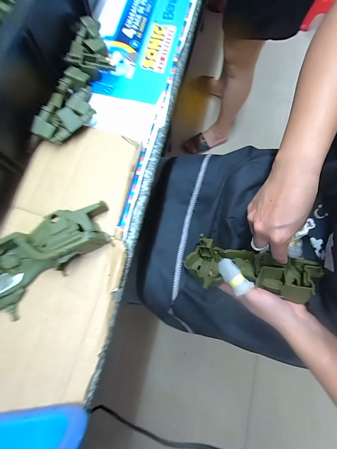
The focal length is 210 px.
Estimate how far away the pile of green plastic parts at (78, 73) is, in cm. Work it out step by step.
Edges: (99, 23), (45, 141)
Real size ≈ 17.2 cm
Size in the image = sqrt((99 - 45)^2 + (141 - 23)^2) = 130 px
Depth = focal length * real size / size in the image = 210 * 17.2 / 130 = 27.8 cm
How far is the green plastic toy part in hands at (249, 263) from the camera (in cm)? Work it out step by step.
Edges: (186, 257), (315, 287)
Real size ≈ 19.7 cm
Size in the image = sqrt((315 - 186)^2 + (287 - 257)^2) = 132 px
Depth = focal length * real size / size in the image = 210 * 19.7 / 132 = 31.3 cm
